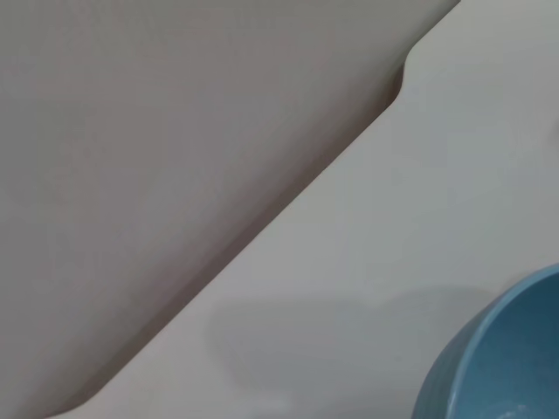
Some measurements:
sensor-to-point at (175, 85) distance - 29.1 cm.
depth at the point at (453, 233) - 36.1 cm.
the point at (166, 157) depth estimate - 31.7 cm.
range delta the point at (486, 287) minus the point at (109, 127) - 6.3 cm.
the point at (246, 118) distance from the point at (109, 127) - 10.5 cm.
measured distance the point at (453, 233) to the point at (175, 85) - 20.6 cm.
